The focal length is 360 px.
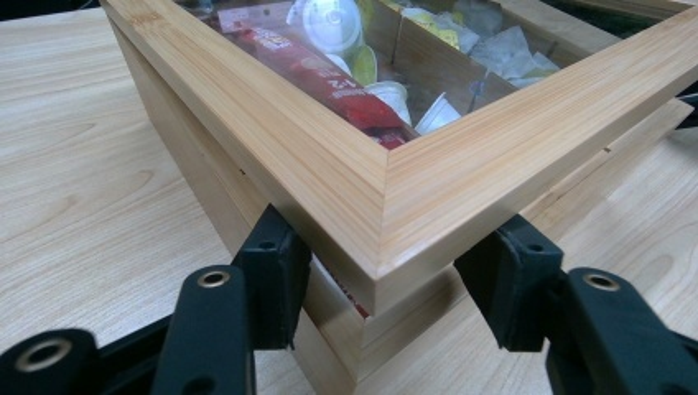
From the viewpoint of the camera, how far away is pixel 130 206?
0.20 meters

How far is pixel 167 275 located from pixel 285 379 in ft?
0.26

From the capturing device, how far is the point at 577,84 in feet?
0.33

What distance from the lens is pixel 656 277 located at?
20.7 cm

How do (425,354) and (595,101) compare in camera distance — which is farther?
(425,354)

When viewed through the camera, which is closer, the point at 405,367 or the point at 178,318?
the point at 178,318

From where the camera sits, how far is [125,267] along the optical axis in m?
0.18

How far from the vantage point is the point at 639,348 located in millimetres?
51

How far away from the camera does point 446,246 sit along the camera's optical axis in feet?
0.21

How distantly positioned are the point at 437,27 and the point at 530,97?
169 millimetres

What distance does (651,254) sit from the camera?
217mm

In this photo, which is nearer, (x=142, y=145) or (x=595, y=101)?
(x=595, y=101)

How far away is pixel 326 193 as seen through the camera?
0.224 ft

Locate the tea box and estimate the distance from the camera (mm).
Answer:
(428, 190), 69 mm

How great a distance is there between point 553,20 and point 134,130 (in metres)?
0.28

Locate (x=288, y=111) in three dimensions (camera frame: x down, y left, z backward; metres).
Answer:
(-0.021, 0.015, -0.087)

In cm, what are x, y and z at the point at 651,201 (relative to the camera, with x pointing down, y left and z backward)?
(0.3, -21.0, -24.7)

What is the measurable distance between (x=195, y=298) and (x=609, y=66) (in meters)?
0.14
